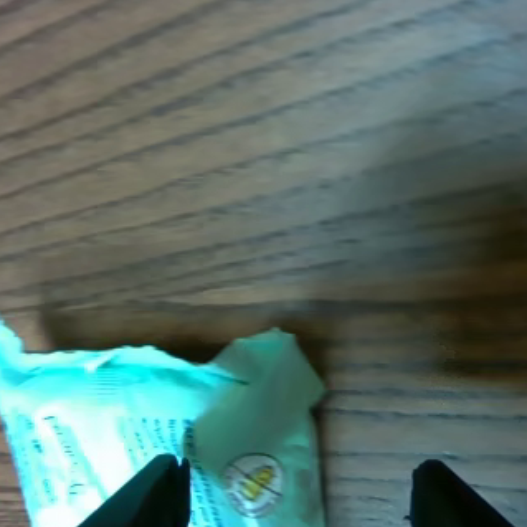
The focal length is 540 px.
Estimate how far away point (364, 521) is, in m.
0.13
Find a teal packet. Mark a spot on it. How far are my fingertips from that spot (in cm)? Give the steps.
Where the fingertips would meet: at (303, 485), depth ~ 9.5 cm
Teal packet: at (101, 408), depth ~ 11.4 cm
Ahead = object depth - fingertip depth = 11.4 - 9.5 = 1.9 cm
Right of the fingertips ~ -4.3 cm
Down from the fingertips ~ -0.9 cm
Straight-line distance = sqrt(ahead**2 + right**2 + down**2) = sqrt(1.9**2 + (-4.3)**2 + (-0.9)**2) = 4.8 cm
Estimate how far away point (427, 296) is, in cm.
11.5
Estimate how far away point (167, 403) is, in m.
0.11
